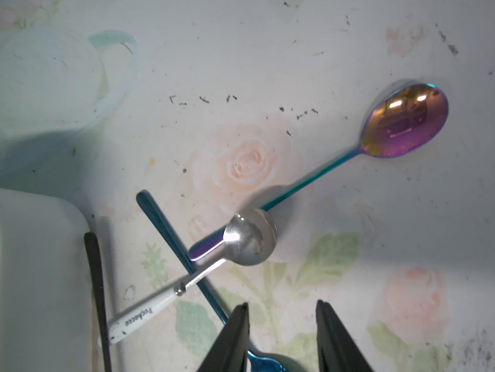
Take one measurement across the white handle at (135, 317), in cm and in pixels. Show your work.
Physical size: about 6.9 cm
Opposite edges: (108, 336), (175, 290)
Size in the image = sqrt((175 - 108)^2 + (336 - 290)^2) = 81 px
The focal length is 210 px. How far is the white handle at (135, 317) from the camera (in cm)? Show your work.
Depth = focal length * physical size / size in the image = 210 * 6.9 / 81 = 17.9 cm
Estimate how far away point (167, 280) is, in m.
0.172
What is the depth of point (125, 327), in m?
0.173
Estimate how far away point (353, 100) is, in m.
0.164
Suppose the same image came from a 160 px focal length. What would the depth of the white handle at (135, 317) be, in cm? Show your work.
Depth = focal length * physical size / size in the image = 160 * 6.9 / 81 = 13.6 cm
